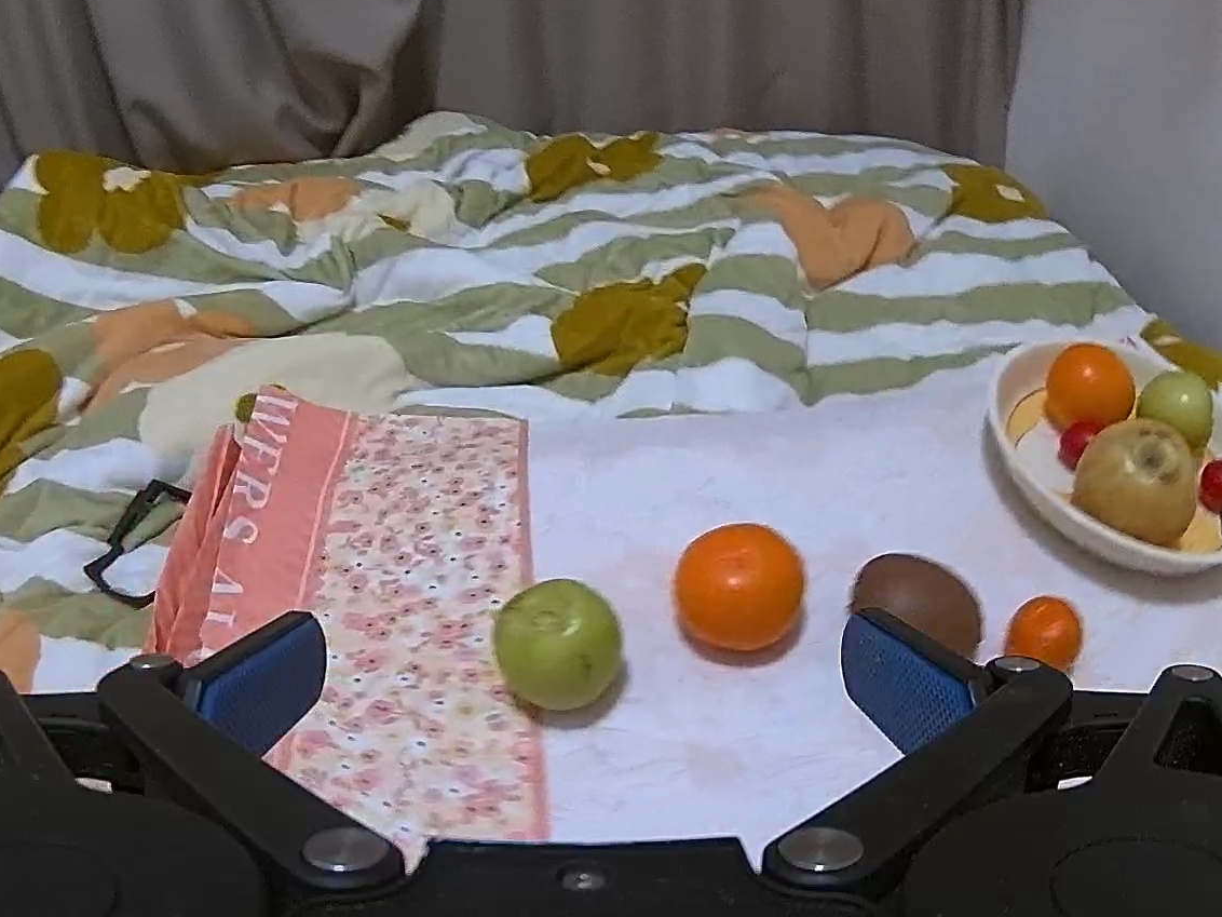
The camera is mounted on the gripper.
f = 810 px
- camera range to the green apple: 12 inches
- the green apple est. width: 2 inches
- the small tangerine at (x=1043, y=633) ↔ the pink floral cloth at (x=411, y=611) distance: 11 inches
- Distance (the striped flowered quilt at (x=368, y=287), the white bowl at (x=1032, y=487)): 31 inches
